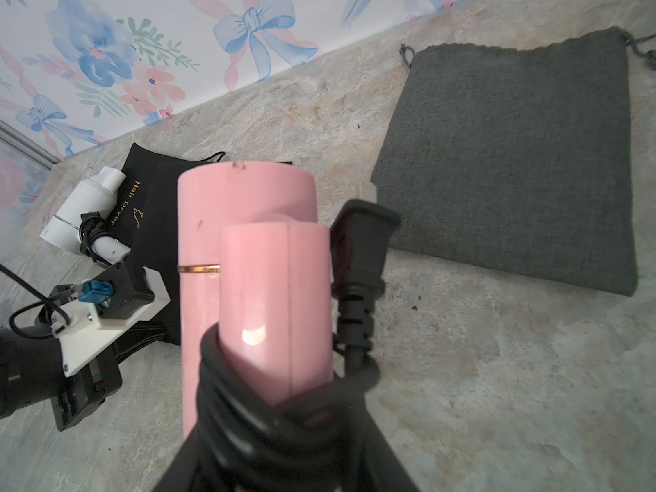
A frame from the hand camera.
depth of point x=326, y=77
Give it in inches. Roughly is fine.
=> 19 in, roughly.
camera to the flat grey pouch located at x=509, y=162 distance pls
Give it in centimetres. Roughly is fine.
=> Its depth is about 31 cm.
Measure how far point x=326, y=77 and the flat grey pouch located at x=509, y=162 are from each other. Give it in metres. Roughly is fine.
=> My estimate is 0.32 m.
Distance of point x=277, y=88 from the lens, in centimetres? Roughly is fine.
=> About 51 cm.
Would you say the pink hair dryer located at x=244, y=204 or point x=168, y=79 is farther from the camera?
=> It would be point x=168, y=79.
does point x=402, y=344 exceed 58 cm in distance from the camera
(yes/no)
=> no
